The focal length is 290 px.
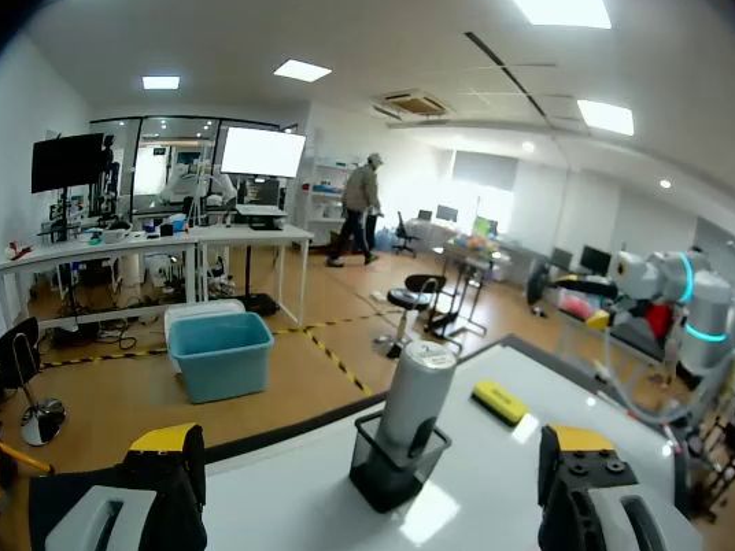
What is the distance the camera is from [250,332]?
158.2 cm

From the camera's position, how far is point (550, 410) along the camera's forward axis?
454 millimetres

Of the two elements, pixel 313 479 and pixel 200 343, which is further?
pixel 200 343

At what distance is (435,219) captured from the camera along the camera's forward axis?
5681 millimetres

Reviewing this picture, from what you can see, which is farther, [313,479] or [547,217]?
[547,217]

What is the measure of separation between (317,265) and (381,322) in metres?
1.670

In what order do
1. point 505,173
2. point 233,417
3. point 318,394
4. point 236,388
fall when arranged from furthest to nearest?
point 505,173
point 318,394
point 236,388
point 233,417

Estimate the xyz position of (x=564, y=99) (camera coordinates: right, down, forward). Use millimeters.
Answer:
(2009, -1927, 2102)

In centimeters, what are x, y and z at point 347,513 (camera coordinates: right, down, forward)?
(-2.4, 25.7, 23.8)

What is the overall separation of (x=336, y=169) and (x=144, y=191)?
140.26 inches

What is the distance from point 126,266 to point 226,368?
9.127 ft

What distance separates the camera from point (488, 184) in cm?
487.8

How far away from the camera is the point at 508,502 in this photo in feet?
0.842

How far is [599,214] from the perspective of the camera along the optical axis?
343.7 centimetres

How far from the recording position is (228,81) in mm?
3202

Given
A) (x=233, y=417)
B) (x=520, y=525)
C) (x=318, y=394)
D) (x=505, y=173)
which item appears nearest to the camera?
(x=520, y=525)

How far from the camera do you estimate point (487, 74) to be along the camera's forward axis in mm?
2276

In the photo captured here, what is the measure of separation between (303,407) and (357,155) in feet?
14.936

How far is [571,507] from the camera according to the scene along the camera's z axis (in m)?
0.037

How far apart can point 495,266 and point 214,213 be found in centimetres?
271.0

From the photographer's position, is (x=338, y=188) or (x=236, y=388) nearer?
(x=236, y=388)

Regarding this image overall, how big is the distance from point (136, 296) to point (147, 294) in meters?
0.123

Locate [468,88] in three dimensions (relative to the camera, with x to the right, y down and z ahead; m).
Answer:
(1.150, -2.250, 2.770)
